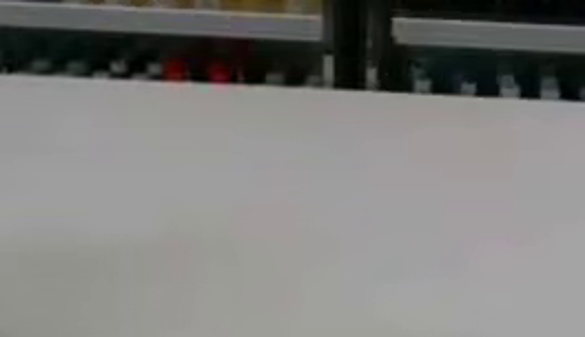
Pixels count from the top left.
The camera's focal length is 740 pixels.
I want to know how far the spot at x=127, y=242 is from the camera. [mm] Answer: 451 mm or so.
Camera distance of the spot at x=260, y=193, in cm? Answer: About 49.9 cm.
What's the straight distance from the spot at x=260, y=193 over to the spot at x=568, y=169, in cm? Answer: approx 22.2 cm
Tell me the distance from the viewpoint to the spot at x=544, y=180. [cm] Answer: I'd estimate 50.2 cm.
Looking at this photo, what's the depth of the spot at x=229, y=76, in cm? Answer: The camera is 127.5 cm from the spot at x=229, y=76.
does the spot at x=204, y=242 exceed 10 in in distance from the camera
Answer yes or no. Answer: Yes.
